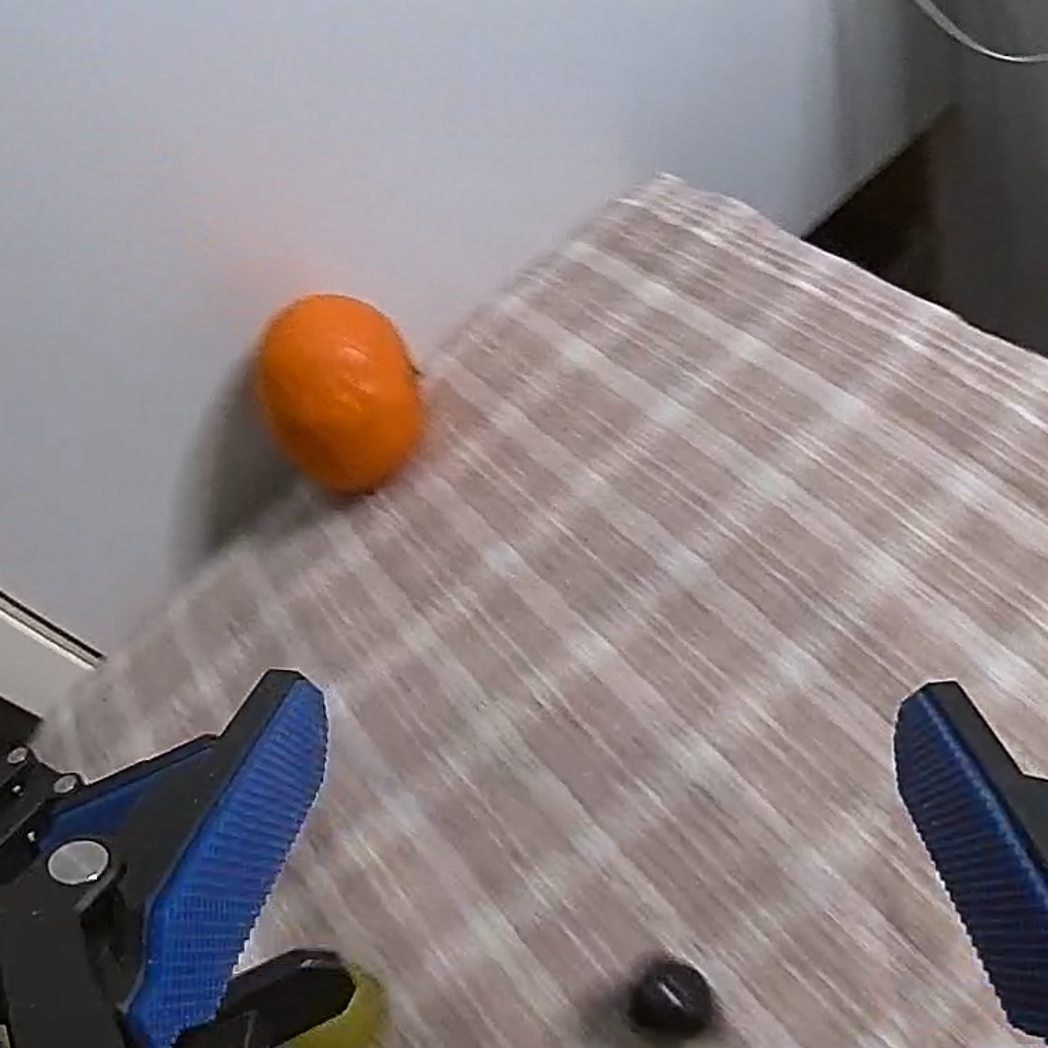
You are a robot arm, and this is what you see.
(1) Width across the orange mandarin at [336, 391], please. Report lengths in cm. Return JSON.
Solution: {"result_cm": 6.1}
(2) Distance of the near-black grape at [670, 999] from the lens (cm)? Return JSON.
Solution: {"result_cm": 17.9}
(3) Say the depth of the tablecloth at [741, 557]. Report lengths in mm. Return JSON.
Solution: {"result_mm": 262}
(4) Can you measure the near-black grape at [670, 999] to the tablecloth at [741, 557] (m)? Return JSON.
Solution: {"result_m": 0.133}
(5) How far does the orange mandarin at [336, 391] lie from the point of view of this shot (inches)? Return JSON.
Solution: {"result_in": 11.5}
